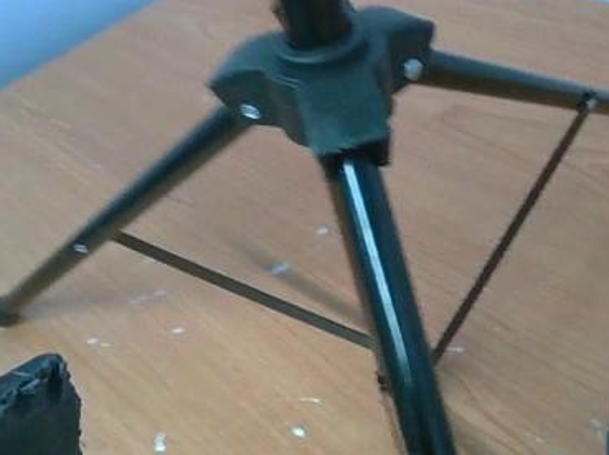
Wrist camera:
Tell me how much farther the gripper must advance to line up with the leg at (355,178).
Approx. 7.6 cm
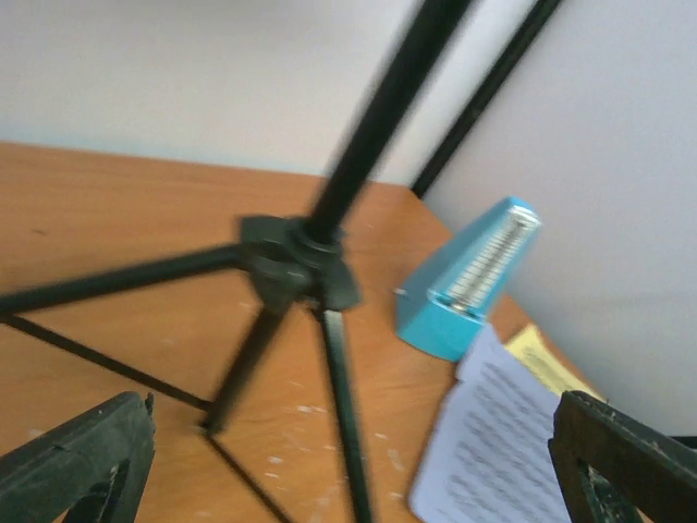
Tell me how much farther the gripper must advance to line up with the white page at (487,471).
Approx. 22.6 cm
